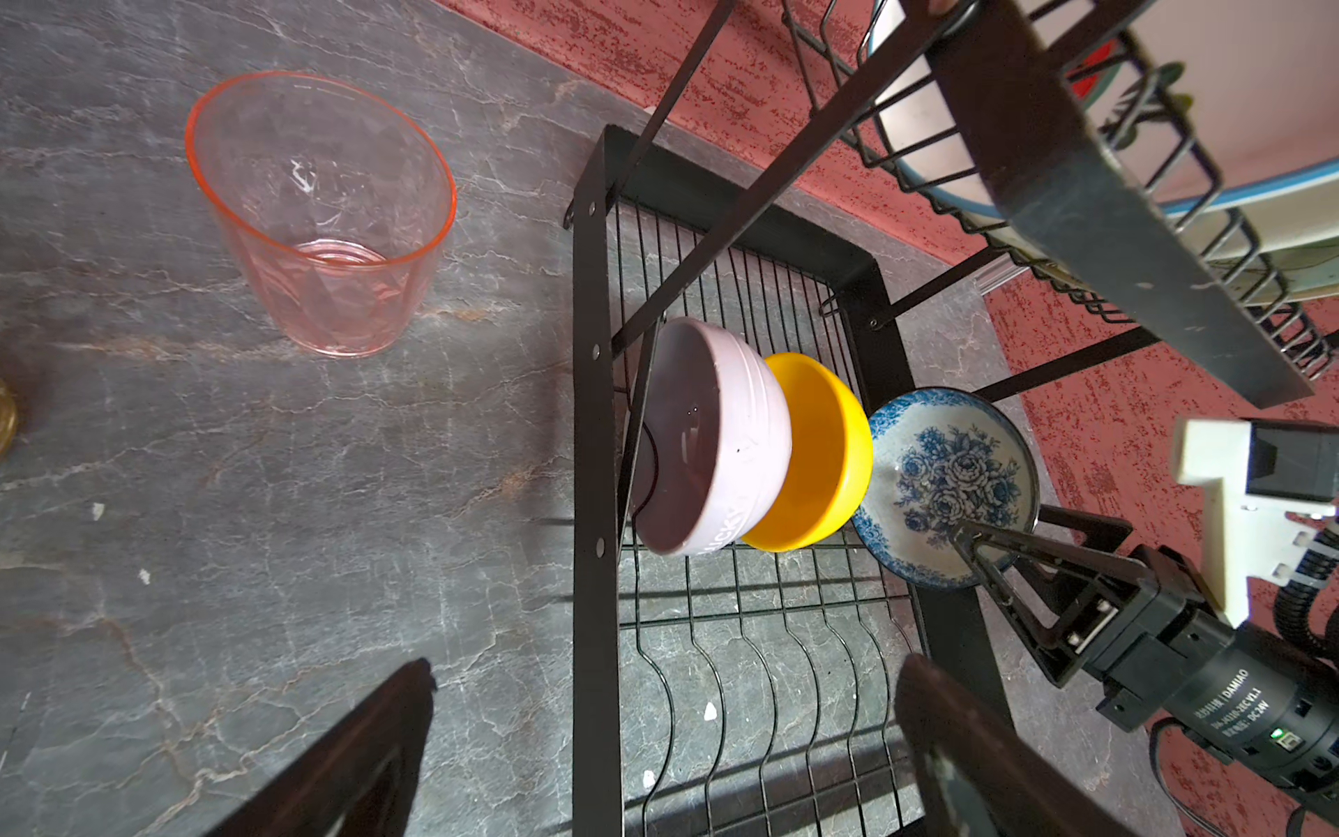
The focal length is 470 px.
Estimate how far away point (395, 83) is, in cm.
31.5
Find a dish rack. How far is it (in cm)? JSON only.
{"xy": [736, 652], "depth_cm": 29.7}
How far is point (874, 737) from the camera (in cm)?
33.0
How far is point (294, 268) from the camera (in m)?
0.166
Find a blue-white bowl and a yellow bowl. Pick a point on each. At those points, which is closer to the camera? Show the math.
Blue-white bowl: at (955, 469), depth ≈ 30.9 cm
Yellow bowl: at (825, 486), depth ≈ 24.5 cm
Depths: 24.5 < 30.9
Answer: yellow bowl
